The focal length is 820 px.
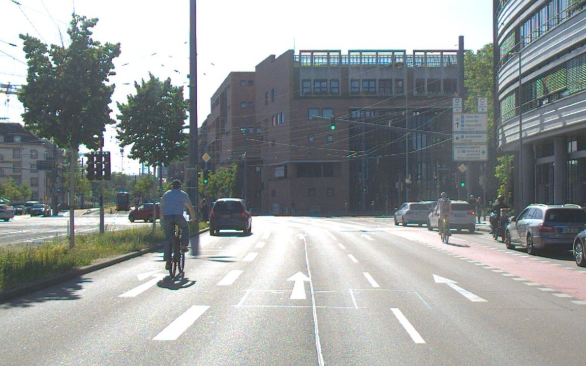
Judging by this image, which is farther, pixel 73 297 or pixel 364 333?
pixel 73 297

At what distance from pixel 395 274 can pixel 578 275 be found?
403 cm

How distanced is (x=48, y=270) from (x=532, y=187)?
112ft

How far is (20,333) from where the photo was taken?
31.4 feet

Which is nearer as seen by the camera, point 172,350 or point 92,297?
point 172,350

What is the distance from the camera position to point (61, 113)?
2087 centimetres

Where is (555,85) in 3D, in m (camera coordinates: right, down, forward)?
(12.18, -4.33, 37.44)

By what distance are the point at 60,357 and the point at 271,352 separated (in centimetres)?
206

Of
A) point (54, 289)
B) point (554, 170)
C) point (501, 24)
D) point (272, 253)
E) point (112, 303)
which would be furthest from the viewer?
point (501, 24)

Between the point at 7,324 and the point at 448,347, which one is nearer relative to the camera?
the point at 448,347

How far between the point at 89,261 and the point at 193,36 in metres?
26.4

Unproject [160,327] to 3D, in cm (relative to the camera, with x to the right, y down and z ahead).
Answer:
(-157, 163, 985)

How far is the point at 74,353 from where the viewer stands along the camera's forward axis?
8.40 meters

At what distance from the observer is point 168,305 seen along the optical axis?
12.1m

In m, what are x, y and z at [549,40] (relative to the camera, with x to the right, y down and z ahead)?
(12.08, -6.37, 38.01)

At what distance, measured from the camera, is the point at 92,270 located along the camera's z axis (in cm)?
1702

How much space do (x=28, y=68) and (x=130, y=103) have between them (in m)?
12.7

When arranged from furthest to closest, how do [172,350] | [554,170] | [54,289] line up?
[554,170], [54,289], [172,350]

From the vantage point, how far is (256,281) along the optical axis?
15703 millimetres

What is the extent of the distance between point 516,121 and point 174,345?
150ft

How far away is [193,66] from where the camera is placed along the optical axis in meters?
42.4

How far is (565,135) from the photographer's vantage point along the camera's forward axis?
3853 centimetres

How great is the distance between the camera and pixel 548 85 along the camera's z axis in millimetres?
38766
